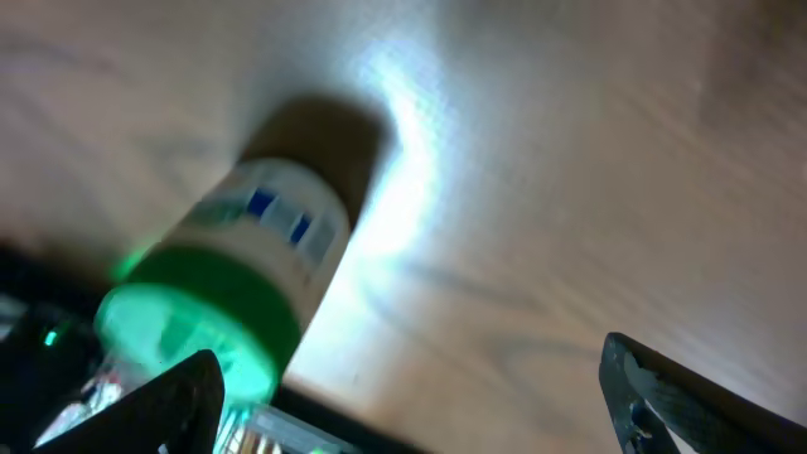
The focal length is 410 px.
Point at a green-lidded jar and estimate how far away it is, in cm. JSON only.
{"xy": [220, 291], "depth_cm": 13.0}
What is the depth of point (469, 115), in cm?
15.3
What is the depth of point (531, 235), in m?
0.181
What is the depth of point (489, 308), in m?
0.217
